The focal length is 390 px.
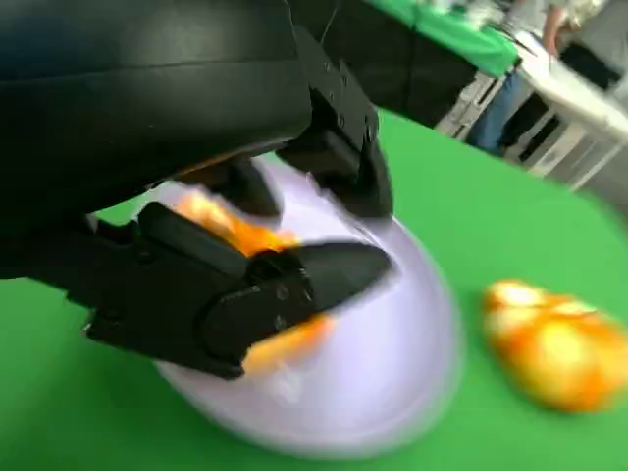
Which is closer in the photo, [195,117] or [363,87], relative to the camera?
[195,117]

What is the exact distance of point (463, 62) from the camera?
2.951 feet

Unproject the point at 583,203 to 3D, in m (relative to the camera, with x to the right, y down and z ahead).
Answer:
(0.425, -0.054, 0.617)

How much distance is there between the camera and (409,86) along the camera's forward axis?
0.937 meters

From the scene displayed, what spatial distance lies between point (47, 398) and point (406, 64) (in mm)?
938

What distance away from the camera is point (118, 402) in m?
0.163

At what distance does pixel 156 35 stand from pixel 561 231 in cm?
55.3

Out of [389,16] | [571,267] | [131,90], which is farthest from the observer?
[389,16]

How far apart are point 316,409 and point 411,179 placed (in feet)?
0.963

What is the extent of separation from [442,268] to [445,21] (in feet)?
2.440

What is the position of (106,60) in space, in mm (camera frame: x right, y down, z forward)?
(-32, -26, 57)

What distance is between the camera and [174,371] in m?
0.159

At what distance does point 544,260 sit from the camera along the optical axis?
1.368 ft

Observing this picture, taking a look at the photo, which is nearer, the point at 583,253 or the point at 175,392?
the point at 175,392

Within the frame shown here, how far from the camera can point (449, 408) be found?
0.230 meters

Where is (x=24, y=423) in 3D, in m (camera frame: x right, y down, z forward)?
(-0.112, 0.071, 0.145)

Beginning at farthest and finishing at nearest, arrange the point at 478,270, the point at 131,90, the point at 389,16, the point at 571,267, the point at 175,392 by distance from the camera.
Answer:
the point at 389,16, the point at 571,267, the point at 478,270, the point at 175,392, the point at 131,90

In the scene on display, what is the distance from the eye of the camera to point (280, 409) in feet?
0.604

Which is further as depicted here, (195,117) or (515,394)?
(515,394)

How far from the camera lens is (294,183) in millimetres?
294

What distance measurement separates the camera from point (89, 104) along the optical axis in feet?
0.183

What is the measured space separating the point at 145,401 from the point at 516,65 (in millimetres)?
1045

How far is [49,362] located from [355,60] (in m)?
0.885
